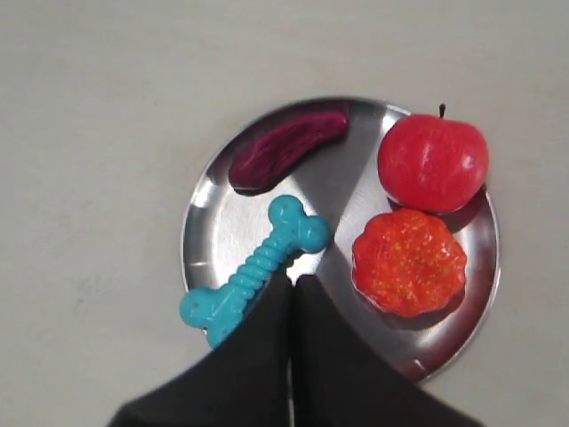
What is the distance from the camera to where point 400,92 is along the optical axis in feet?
1.402

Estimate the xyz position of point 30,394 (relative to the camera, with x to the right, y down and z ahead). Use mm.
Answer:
(-221, 174, 386)

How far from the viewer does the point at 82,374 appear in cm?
38.4

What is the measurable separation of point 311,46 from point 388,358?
0.309 meters

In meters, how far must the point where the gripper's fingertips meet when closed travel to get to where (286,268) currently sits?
0.262

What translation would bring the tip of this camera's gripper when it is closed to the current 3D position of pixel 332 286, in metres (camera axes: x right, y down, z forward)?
(0.040, 0.044, 0.252)

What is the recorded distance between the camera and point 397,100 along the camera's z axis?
42.4 centimetres

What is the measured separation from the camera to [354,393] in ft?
0.208

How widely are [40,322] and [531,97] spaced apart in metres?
0.496

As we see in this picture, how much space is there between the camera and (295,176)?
408 millimetres

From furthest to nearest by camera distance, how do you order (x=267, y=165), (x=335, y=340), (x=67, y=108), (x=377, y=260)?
(x=67, y=108) > (x=267, y=165) > (x=377, y=260) > (x=335, y=340)

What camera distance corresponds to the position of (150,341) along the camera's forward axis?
1.261 ft

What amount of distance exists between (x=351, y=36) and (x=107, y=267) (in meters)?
0.333

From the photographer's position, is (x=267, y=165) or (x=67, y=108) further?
(x=67, y=108)

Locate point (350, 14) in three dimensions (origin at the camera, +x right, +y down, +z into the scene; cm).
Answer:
(7.1, -19.0, 46.5)

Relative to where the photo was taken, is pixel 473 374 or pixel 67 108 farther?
pixel 67 108

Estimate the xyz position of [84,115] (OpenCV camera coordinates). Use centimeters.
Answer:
(-21.0, -8.4, 46.6)

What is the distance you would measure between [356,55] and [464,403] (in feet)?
1.072

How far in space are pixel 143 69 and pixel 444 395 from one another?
0.420 m

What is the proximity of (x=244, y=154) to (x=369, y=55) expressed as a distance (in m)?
0.174

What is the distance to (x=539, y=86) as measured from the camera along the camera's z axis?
411 millimetres

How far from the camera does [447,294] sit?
0.314m

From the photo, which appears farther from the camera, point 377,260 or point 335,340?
point 377,260

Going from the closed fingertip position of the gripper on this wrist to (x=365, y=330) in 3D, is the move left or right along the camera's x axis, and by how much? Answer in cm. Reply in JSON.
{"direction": "right", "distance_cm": 6.5}

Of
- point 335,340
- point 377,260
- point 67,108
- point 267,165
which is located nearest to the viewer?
point 335,340

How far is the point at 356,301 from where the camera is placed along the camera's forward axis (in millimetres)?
366

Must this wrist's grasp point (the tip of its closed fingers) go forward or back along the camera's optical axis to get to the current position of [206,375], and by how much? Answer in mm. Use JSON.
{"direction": "back", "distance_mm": 53}
